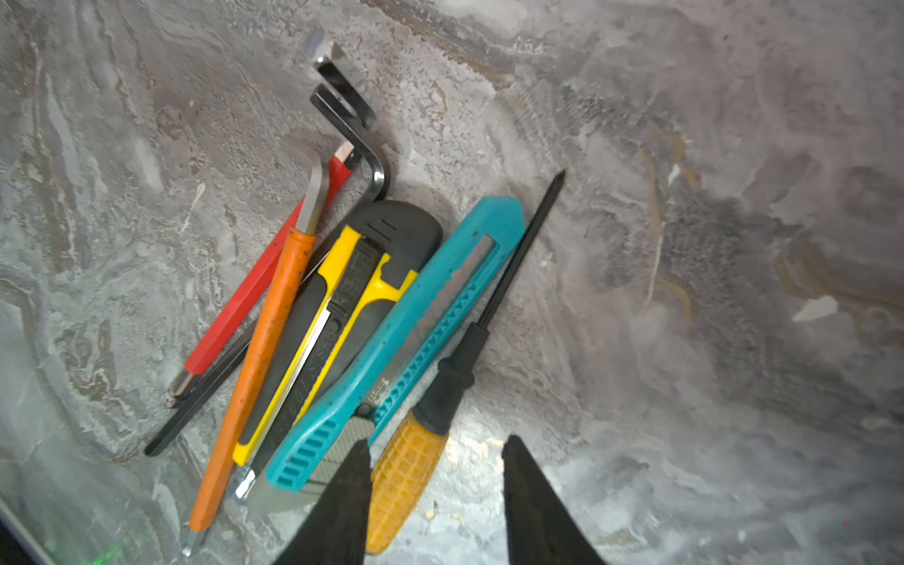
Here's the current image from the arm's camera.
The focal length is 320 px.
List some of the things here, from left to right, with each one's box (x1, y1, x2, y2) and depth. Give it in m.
orange pen knife: [182, 136, 329, 557], 0.135 m
yellow black utility knife: [234, 201, 442, 480], 0.127 m
teal utility knife: [248, 197, 525, 512], 0.135 m
yellow black screwdriver: [366, 170, 565, 554], 0.123 m

